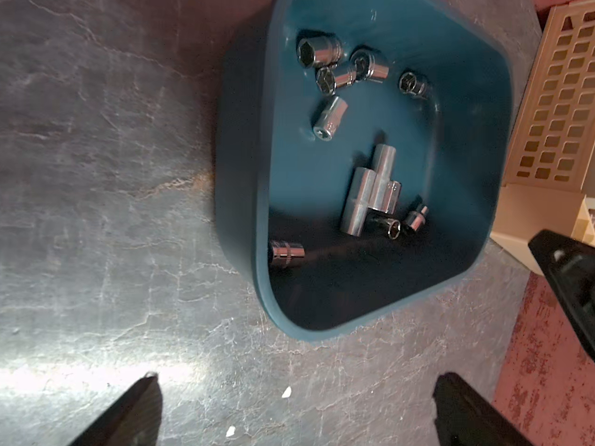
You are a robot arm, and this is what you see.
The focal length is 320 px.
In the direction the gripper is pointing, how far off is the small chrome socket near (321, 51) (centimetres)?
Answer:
14.3 cm
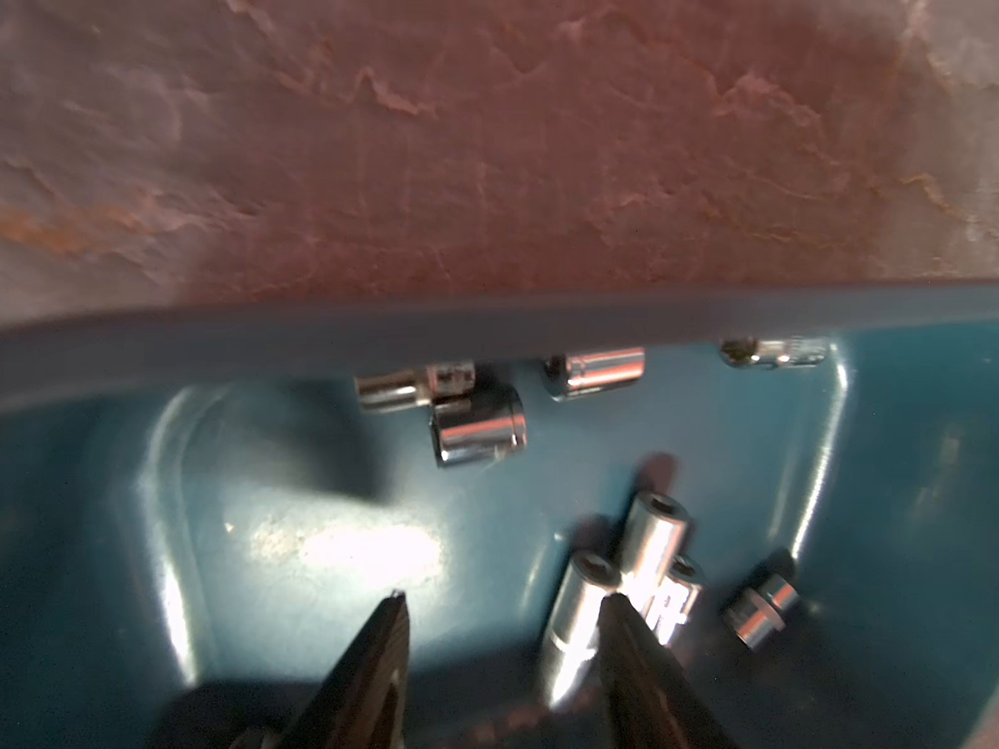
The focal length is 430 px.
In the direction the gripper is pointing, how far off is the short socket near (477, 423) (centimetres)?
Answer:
2.0 cm
